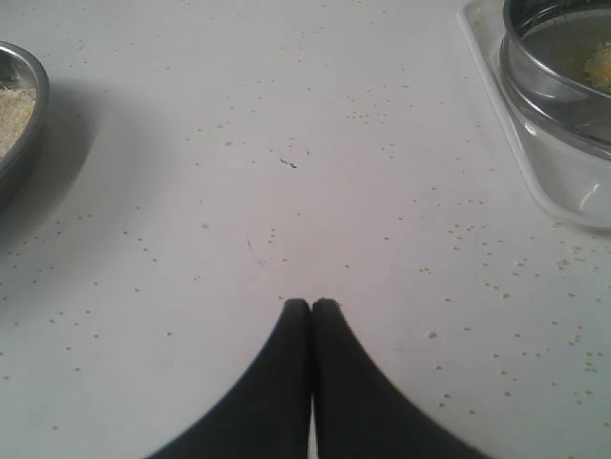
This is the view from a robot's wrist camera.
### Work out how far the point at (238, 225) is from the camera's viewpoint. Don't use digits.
twenty-nine centimetres

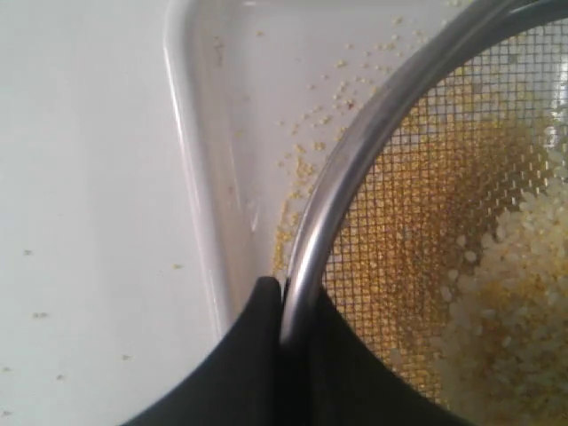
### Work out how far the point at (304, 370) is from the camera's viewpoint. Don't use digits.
nine centimetres

